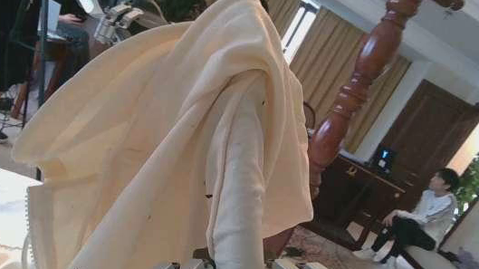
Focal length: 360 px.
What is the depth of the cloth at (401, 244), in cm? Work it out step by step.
Actual size ≈ 46.8 cm
Endpoints: (385, 260), (419, 227)
Apparent size = √((419 - 385)² + (260 - 227)²) = 47 px
Depth = focal length × actual size / apparent size = 360 × 46.8 / 47 = 358.5 cm
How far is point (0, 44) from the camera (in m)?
1.62
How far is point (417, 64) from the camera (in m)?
4.56
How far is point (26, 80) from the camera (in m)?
1.90
